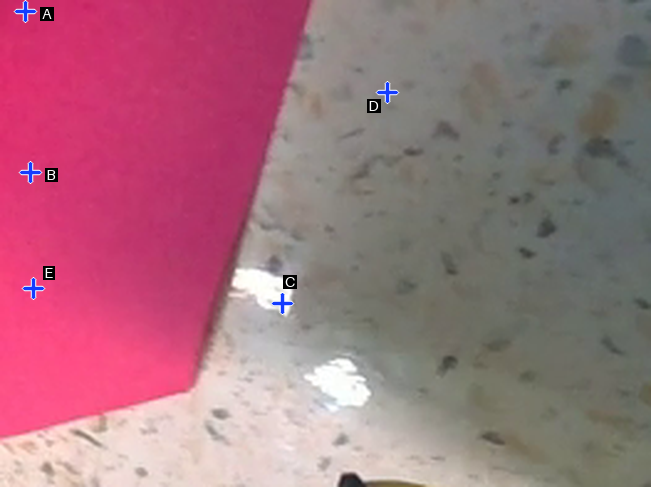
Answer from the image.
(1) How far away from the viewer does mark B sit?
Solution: roughly 12.2 cm
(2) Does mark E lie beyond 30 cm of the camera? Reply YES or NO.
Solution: NO
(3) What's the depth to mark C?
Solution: roughly 11.6 cm
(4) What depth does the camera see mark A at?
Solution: roughly 11.4 cm
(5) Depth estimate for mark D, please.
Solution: roughly 10.4 cm
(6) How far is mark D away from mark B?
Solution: roughly 4.9 cm
